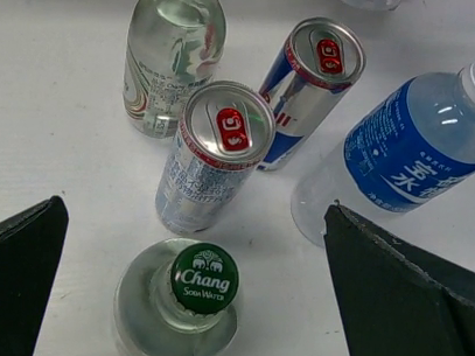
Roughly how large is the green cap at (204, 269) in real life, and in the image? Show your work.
True size ≈ 2.6 cm
Opposite edges: (204, 243), (204, 314)
Size in the image = 314 − 243 = 71 px
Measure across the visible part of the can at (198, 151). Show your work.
True size ≈ 4.7 cm
Opposite edges: (175, 134), (242, 183)
Size in the image = √((242 − 175)² + (183 − 134)²) = 83 px
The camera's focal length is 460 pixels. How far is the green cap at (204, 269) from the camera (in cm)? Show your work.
Distance from the camera = focal length × true size / size in the image = 460 × 2.6 / 71 = 16.8 cm
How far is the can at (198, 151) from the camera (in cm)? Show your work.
Distance from the camera = focal length × true size / size in the image = 460 × 4.7 / 83 = 26.0 cm
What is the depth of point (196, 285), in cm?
17.0
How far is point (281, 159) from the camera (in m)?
0.372
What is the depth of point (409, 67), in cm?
48.7
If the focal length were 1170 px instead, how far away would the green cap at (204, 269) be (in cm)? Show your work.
Distance from the camera = focal length × true size / size in the image = 1170 × 2.6 / 71 = 42.8 cm
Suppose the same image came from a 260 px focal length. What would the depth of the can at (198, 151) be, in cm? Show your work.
Distance from the camera = focal length × true size / size in the image = 260 × 4.7 / 83 = 14.7 cm
